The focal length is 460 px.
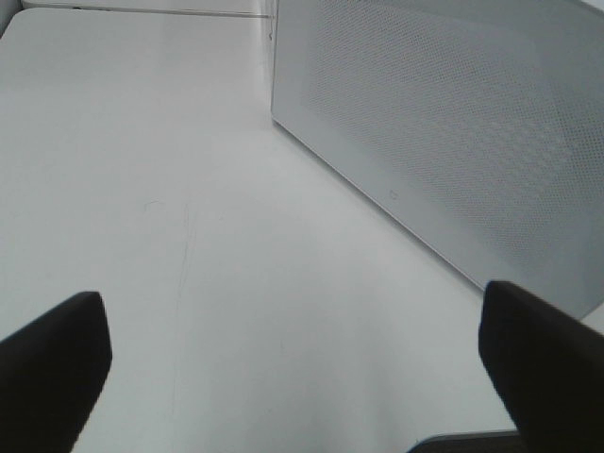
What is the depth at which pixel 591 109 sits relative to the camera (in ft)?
0.88

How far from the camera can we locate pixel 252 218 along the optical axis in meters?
0.46

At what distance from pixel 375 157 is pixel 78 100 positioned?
353mm

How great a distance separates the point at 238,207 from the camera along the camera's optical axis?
46.3 cm

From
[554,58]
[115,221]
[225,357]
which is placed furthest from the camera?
[115,221]

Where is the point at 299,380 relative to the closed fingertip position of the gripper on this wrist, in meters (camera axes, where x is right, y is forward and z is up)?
(0.000, 0.237, -0.102)

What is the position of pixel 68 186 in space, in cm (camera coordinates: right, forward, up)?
(-22.8, 46.2, 1.9)

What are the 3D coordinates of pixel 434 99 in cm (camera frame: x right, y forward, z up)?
(10.1, 35.2, 8.0)

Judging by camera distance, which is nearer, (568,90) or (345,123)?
(568,90)

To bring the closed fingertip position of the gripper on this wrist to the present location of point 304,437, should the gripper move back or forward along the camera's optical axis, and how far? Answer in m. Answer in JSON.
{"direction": "forward", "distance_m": 0.212}

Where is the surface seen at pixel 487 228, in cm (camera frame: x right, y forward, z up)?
(15.0, 37.4, -1.8)

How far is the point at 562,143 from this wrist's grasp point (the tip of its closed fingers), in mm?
246

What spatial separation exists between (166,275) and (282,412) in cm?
15.2

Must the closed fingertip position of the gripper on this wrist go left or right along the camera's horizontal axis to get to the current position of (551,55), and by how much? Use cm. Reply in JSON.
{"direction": "right", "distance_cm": 14.5}

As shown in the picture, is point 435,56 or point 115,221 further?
point 115,221

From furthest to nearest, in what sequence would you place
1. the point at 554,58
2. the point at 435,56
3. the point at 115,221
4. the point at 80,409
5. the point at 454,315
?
the point at 115,221
the point at 454,315
the point at 435,56
the point at 554,58
the point at 80,409

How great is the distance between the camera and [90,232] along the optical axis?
42.9 centimetres

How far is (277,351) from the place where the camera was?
0.37m

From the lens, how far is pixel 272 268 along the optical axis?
0.42m

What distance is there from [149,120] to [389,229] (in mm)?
296

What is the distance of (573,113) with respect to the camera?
0.911ft

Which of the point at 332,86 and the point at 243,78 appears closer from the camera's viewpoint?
the point at 332,86

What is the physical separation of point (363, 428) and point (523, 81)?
26.1 cm

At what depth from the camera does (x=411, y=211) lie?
439 millimetres

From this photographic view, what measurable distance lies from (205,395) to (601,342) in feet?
1.01

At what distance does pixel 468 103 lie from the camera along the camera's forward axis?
330 mm

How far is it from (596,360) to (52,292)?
0.40 meters
